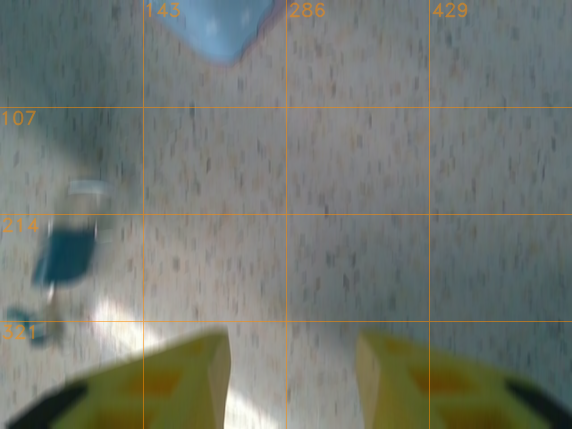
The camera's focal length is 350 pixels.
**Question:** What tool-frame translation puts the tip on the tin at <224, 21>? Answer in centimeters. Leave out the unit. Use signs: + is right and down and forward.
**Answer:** [-2.8, -8.2, 10.1]

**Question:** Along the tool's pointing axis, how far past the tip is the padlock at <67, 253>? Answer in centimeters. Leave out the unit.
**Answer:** 6.0

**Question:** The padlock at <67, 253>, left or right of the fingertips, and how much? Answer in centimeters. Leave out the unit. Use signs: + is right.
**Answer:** -9.7

